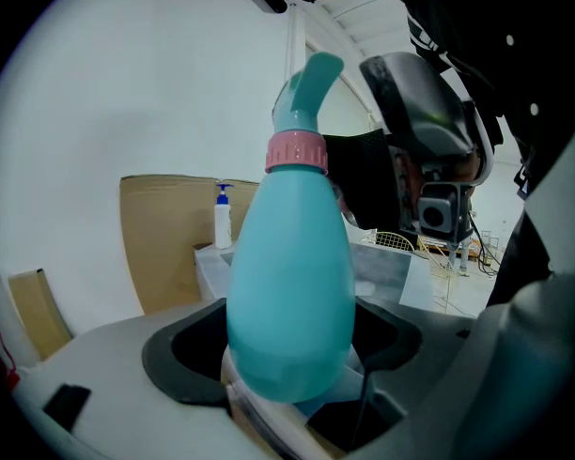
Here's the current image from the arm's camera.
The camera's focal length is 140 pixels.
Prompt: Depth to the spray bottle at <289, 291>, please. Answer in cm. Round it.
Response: 6 cm.

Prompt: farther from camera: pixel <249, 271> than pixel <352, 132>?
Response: No.

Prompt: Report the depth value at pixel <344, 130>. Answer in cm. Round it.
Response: 120 cm.

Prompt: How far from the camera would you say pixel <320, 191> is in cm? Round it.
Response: 7 cm.

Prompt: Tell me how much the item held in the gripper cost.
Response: I can't tell what the held item cost, since nothing in the photo shows its price.

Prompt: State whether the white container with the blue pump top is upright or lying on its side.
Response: The white container with the blue pump top is standing upright.

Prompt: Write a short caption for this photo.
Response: A gripper holds a teal bottle with a pink collar in a bright, white-walled room.

